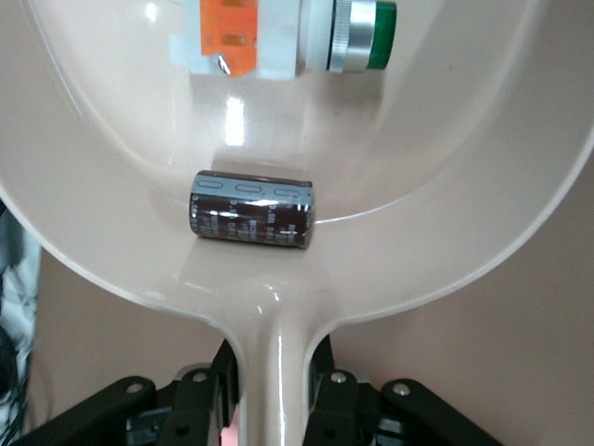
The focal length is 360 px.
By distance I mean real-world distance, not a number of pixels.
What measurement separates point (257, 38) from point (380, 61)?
52 mm

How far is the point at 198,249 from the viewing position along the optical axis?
0.542 ft

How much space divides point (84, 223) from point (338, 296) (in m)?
0.108

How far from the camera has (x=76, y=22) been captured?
155 millimetres

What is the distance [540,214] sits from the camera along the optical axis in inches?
5.04

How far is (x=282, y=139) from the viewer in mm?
174

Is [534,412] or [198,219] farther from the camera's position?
[534,412]

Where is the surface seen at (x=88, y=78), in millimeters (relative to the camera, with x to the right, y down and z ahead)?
(-96, -67, 162)

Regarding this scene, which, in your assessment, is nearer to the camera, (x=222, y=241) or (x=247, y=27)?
(x=247, y=27)

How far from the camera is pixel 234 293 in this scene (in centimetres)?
15.1

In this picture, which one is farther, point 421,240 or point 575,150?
point 421,240

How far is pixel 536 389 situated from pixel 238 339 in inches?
14.00

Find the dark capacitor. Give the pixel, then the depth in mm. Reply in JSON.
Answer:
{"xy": [252, 208], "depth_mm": 160}

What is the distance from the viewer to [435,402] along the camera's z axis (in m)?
0.103

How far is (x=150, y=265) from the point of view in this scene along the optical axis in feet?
0.494

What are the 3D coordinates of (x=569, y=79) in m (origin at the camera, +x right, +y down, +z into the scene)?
(0.099, -0.054, 0.131)

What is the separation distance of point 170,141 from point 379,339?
287 mm

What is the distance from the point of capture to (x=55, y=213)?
0.453 ft
